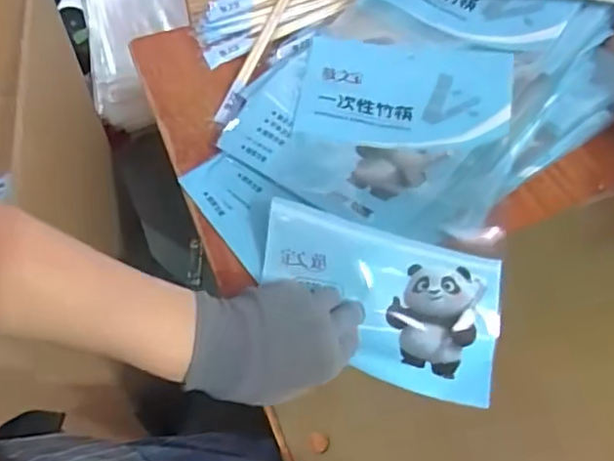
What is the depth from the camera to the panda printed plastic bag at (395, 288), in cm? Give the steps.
Opposite edges: (262, 268), (499, 336)
Real size across the line of sight ≈ 19.9 cm
Size in the image = sqrt((499 - 262)^2 + (336 - 268)^2) = 247 px
Focal length ≈ 590 px
Distance = focal length * real size / size in the image = 590 * 19.9 / 247 = 47.5 cm
